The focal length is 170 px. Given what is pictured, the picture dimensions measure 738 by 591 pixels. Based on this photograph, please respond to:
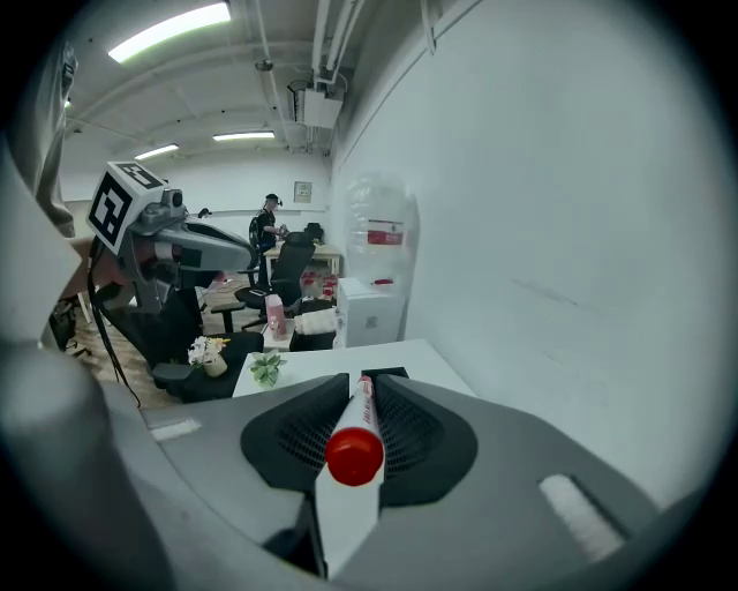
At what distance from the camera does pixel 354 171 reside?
1663 mm

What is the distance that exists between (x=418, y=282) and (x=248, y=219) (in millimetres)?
4623

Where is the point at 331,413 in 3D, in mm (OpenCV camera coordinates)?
(-21, 67, 85)

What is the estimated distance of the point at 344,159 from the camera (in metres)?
2.14

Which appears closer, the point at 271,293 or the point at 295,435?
the point at 295,435

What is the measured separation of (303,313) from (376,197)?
0.97m

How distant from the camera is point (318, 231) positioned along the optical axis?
416.8 centimetres

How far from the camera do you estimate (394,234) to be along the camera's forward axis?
70.9 cm

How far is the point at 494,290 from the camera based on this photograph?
39.1cm

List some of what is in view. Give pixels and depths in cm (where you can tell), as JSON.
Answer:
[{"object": "little green plant", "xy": [269, 367], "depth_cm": 33.9}, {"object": "marker", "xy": [359, 428]}, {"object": "holder", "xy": [390, 369], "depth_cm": 32.2}]

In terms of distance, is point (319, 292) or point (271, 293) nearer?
point (271, 293)

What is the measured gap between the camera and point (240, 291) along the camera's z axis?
4.944ft

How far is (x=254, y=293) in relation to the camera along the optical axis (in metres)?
1.50

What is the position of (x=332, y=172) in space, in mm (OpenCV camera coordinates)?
(-766, -2550, 3225)

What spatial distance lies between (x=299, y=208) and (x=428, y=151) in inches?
165.39

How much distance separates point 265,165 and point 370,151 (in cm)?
365.8

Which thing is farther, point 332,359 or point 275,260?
point 275,260

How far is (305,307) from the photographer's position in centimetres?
131.6
